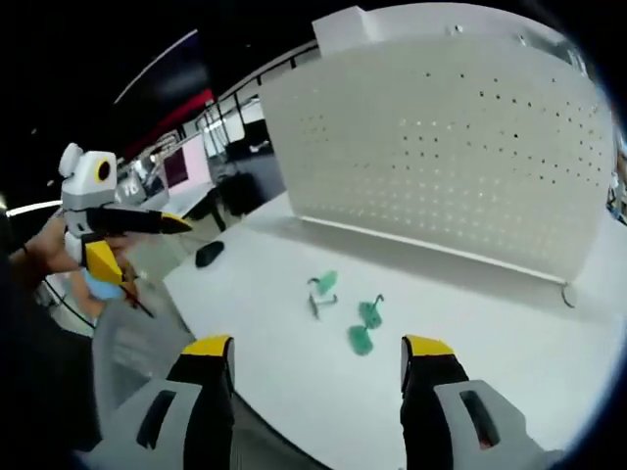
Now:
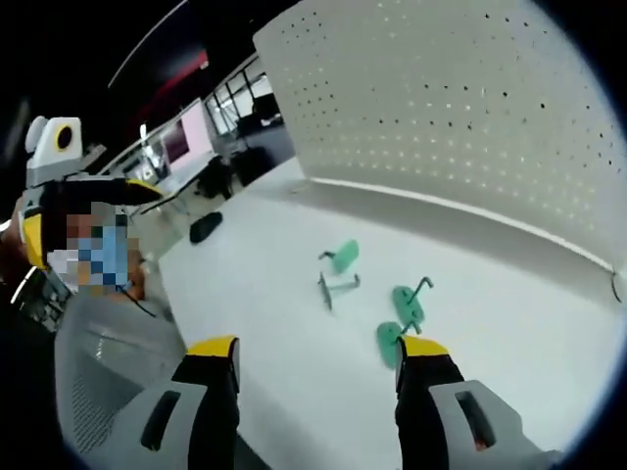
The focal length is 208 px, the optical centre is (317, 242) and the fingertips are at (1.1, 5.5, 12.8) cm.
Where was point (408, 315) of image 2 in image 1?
[370, 321]
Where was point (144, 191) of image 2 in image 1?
[175, 223]
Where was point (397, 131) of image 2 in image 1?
[379, 175]
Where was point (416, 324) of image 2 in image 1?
[374, 326]
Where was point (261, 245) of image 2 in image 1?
[260, 272]
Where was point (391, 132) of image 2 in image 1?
[374, 175]
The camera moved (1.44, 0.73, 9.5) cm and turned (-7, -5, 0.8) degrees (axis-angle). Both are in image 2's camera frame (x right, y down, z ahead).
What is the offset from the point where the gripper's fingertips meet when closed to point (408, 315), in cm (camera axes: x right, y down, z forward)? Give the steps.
In image 1: (370, 321)
Lens distortion: significant, but it mostly cancels in the depth
Without the rotation = (370, 321) rotated by (7, 5, -0.8) degrees = (388, 294)
Disparity in y = 294 - 315 = -21 px
Pixels from centre = 294 - 242 = 52 px
Depth = (focal length * move down - pixels from centre * move ahead) / disparity = (208 * 0.73 - 52 * 9.5) / (-21) = (151.84 - 494) / (-21) = -342.16 / (-21) = 16.3 cm
Right of the camera: about 8.0 cm
Down from the camera: about 6.5 cm
Offset = (right, down, depth) - fingertips = (8.0, 6.5, 16.3) - (1.1, 5.5, 12.8) = (6.9, 1.0, 3.5) cm
If I closed now, would that point be between the fingertips? no
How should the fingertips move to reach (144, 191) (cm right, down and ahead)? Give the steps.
In image 1: (175, 223)
Lens distortion: too large to triangulate
Depth: about 15.6 cm
Right of the camera: about -18.0 cm
Down from the camera: about -5.3 cm
Offset = (right, down, depth) - fingertips = (-18.0, -5.3, 15.6) - (1.1, 5.5, 12.8) = (-19.1, -10.8, 2.8) cm
If I closed now, would that point be between the fingertips? no
